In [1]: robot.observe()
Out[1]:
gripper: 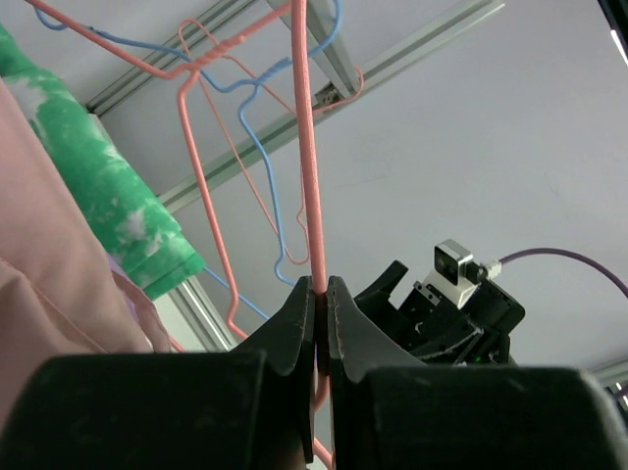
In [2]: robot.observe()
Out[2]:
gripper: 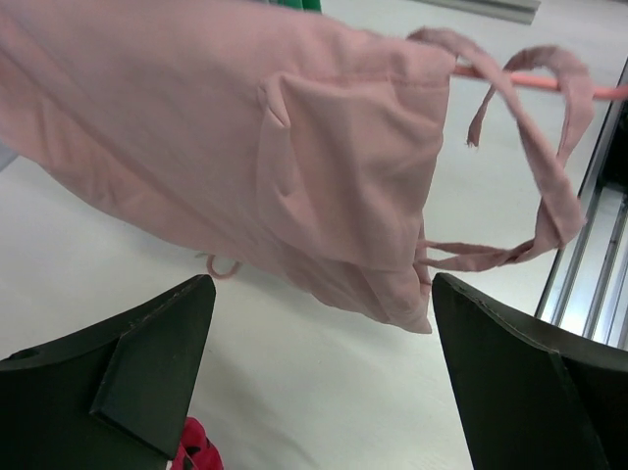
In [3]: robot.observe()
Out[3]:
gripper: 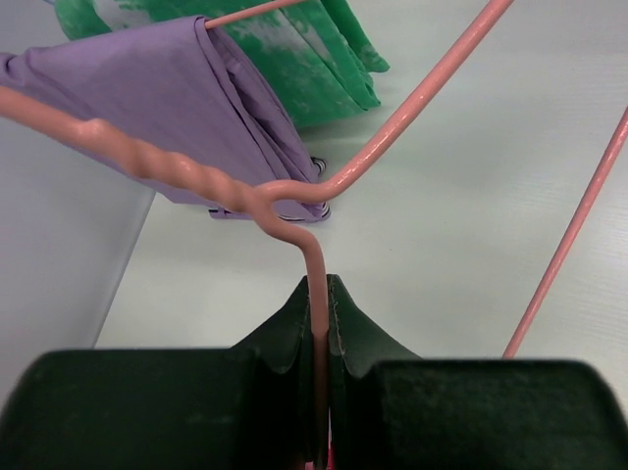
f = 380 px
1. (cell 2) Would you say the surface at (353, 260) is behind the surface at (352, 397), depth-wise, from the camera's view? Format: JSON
{"value": false}
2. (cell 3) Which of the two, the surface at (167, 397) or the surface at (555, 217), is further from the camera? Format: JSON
{"value": "surface at (555, 217)"}
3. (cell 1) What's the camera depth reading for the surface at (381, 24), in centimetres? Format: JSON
{"value_cm": 72.0}
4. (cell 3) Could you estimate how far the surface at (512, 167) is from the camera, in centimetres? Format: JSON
{"value_cm": 40.2}
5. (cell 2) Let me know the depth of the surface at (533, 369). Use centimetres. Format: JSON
{"value_cm": 7.8}
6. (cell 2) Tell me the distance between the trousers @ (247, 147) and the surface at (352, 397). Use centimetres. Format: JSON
{"value_cm": 28.2}
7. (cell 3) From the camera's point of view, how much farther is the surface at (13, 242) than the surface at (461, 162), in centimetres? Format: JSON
{"value_cm": 9.2}
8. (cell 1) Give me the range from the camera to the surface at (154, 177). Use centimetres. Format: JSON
{"value_cm": 86.4}
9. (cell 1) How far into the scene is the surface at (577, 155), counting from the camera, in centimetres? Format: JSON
{"value_cm": 72.1}
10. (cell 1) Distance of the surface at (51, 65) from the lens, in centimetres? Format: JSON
{"value_cm": 64.9}
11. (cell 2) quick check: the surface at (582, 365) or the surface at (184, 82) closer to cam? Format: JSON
{"value": "surface at (582, 365)"}
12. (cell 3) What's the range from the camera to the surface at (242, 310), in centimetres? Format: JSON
{"value_cm": 50.5}
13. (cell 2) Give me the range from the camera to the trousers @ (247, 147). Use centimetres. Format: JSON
{"value_cm": 17.1}
